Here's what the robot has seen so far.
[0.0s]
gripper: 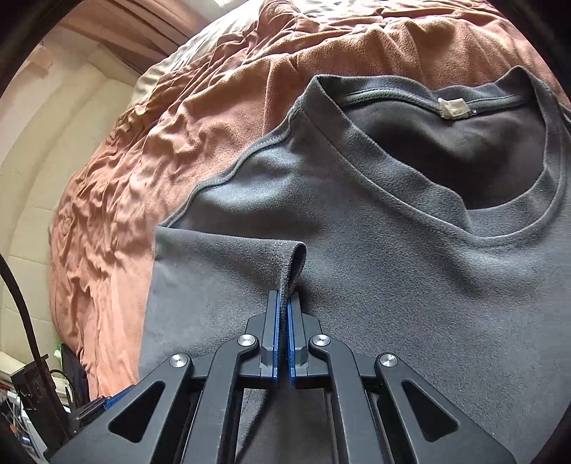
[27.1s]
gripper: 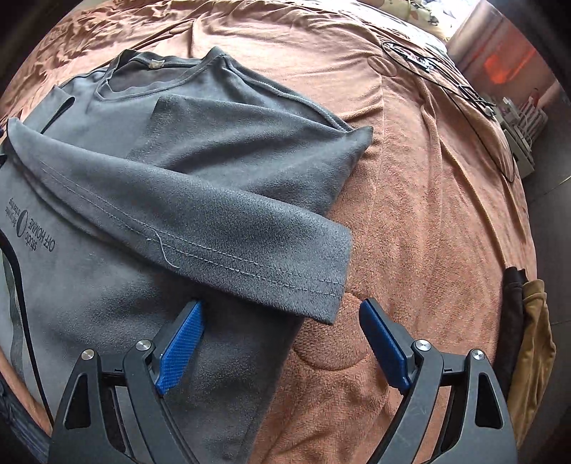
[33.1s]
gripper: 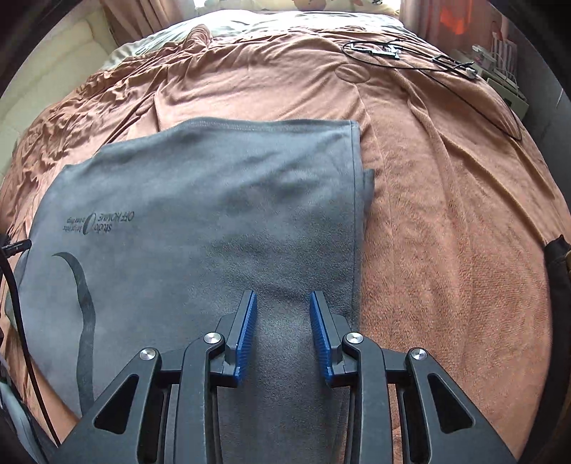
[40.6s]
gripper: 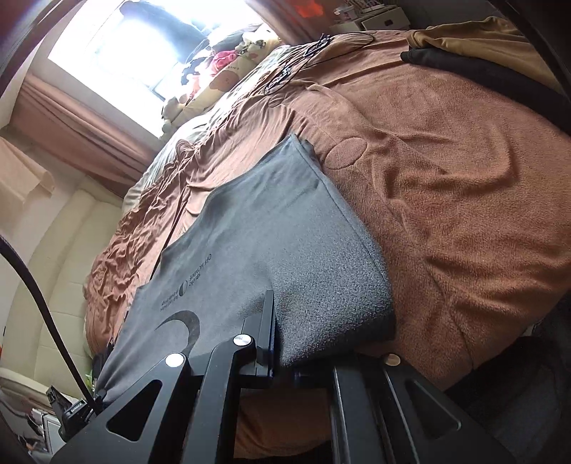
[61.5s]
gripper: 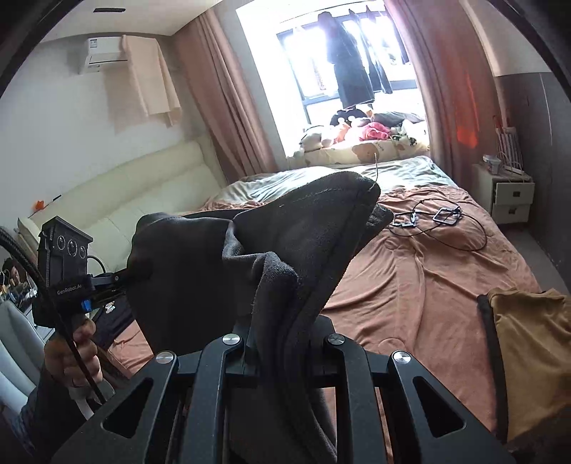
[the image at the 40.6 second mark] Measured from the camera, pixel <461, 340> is 9.8 centimeters away.
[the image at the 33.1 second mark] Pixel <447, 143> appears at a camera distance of 18.5 centimeters.
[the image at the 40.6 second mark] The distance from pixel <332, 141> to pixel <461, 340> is 26.6 centimeters.
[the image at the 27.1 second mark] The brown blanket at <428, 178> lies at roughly 20.5 centimeters from the camera.
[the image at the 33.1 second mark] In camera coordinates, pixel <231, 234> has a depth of 15.2 centimeters.
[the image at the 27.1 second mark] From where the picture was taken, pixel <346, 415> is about 11.9 centimeters away.
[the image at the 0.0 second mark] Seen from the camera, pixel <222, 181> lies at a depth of 16.4 centimeters.
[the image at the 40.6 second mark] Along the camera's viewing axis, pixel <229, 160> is 54.1 centimeters out.
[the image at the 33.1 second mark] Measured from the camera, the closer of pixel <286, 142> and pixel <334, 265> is pixel <334, 265>.
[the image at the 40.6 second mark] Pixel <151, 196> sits 92.3 centimeters from the camera.
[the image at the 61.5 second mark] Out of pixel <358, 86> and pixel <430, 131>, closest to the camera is pixel <430, 131>.
